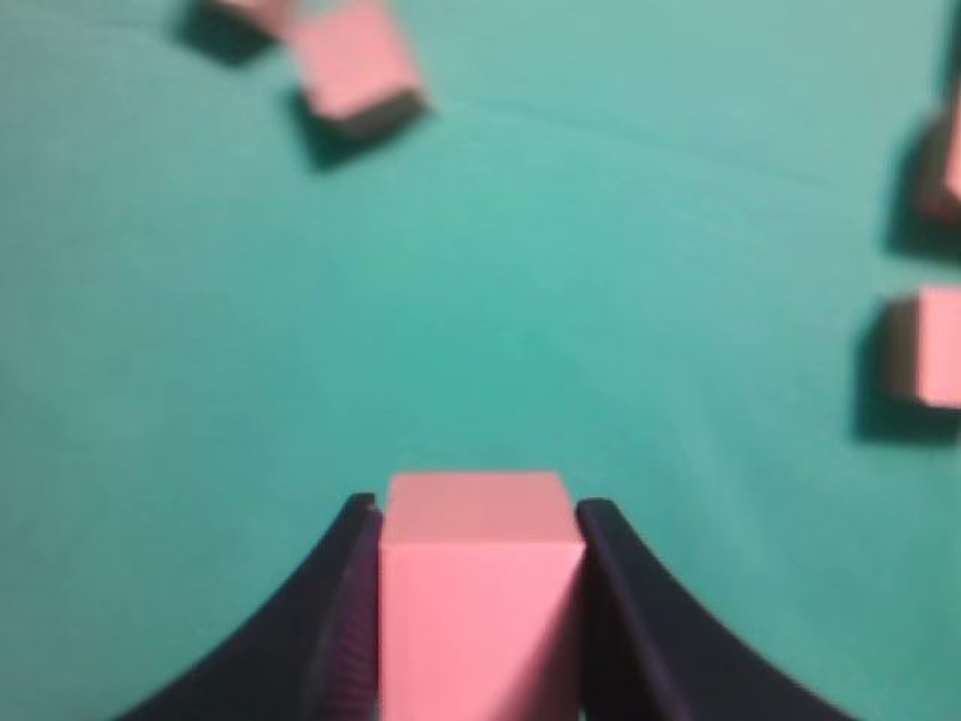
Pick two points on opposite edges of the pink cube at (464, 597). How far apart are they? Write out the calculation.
True size ≈ 2.7 cm
Endpoints: (382, 597), (578, 597)
Apparent size = 578 - 382 = 196 px
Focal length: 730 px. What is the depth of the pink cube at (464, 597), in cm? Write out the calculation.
Depth = focal length · true size / apparent size = 730 · 2.7 / 196 = 10.1 cm
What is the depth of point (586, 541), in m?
0.103
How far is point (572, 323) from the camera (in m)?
0.249
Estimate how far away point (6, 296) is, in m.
0.280
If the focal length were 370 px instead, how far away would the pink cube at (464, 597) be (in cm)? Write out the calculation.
Depth = focal length · true size / apparent size = 370 · 2.7 / 196 = 5.1 cm
